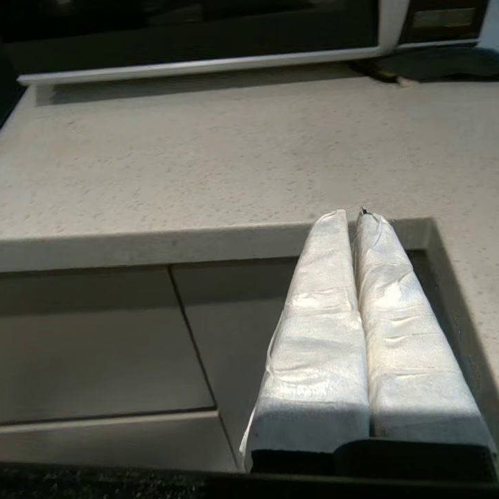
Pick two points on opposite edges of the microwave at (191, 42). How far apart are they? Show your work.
True size ≈ 47.6 cm
Opposite edges: (2, 42), (475, 42)
Apparent size = 475 − 2 = 473 px
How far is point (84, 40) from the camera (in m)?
0.409
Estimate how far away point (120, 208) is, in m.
0.347
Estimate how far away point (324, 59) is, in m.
0.474
